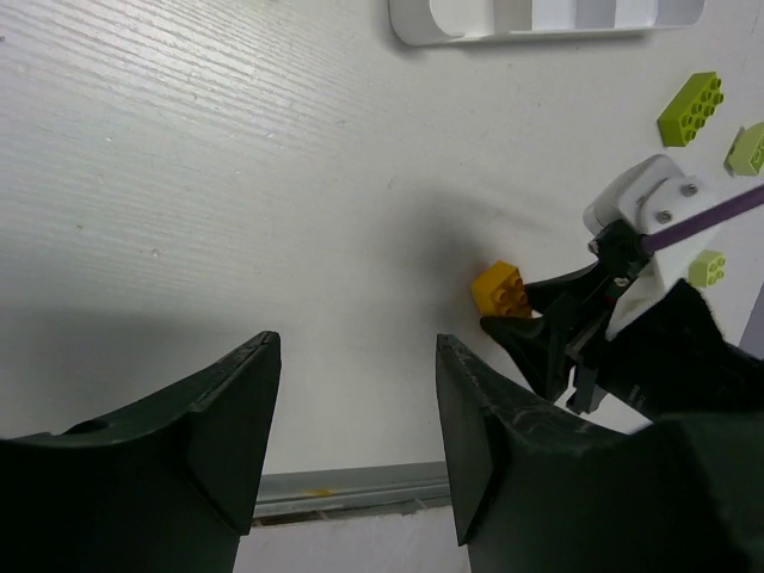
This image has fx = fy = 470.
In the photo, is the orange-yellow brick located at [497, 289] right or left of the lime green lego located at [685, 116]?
left
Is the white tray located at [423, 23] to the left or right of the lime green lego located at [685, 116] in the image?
left
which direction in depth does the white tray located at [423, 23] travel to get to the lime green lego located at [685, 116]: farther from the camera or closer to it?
farther
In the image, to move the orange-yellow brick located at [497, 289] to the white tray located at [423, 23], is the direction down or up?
up
